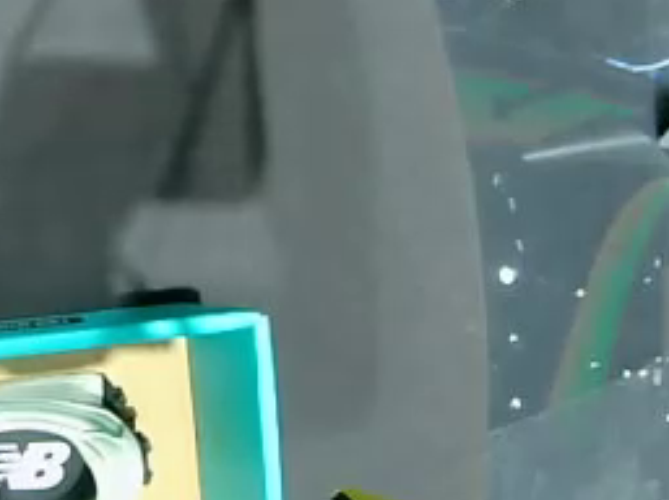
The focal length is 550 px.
The spot at pixel (368, 209) lies at roughly 45.4 cm from the camera.
Seen from the camera, the spot at pixel (605, 295) lies at a depth of 189.9 cm.
The real-world distance between the spot at pixel (368, 209) and the spot at pixel (141, 118) is approximately 19.3 cm.
The z-distance from the camera to the spot at pixel (100, 3) is 36.0 cm.
Measured in 3D, the distance from the spot at pixel (605, 295) to the spot at pixel (100, 3) is 198.2 cm.
Between the spot at pixel (485, 438) and the spot at pixel (141, 118), the one lying at greater depth is the spot at pixel (485, 438).
